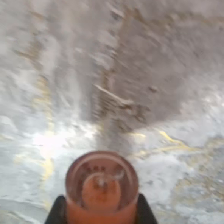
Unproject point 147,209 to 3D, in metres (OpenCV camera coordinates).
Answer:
(0.011, 0.029, 0.090)

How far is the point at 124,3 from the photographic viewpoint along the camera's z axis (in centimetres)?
9.5

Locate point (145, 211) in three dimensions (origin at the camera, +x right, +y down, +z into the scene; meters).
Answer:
(0.010, 0.029, 0.089)

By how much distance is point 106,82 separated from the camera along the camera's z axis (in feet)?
0.37

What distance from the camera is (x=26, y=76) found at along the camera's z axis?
0.12m

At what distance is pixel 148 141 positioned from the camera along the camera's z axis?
4.91 inches

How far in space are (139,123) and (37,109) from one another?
1.93 inches

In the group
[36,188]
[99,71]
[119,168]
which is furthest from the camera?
[36,188]

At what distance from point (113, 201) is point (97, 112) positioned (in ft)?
0.16

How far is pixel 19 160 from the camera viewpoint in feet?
0.46

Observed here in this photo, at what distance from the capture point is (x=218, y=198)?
137 millimetres

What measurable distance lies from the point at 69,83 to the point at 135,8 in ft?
0.14

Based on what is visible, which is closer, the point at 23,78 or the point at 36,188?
the point at 23,78

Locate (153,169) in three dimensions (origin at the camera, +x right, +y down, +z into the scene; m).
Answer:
(0.020, 0.025, 0.133)

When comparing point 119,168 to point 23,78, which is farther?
point 23,78

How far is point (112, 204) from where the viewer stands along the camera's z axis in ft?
0.26

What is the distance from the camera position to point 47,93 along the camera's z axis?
0.386 ft

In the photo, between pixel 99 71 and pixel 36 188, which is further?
pixel 36 188

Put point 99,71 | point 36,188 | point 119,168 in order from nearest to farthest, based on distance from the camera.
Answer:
point 119,168 < point 99,71 < point 36,188

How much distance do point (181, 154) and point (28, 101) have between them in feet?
0.25

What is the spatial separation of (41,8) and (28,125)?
0.06 metres

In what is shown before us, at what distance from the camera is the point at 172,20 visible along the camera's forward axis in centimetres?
9.7

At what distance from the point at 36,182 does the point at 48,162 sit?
0.01 meters
